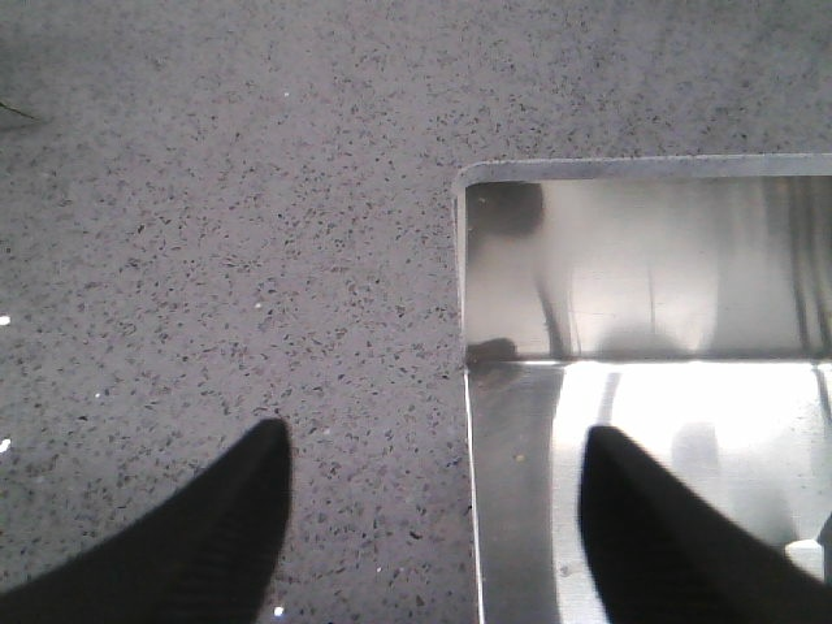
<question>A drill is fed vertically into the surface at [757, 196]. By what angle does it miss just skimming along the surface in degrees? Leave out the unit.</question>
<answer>14</answer>
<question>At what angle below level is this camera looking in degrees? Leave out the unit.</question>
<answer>60</answer>
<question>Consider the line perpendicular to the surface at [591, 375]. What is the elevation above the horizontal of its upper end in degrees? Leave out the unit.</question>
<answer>53</answer>
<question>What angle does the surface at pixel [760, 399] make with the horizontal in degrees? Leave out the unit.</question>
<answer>9</answer>
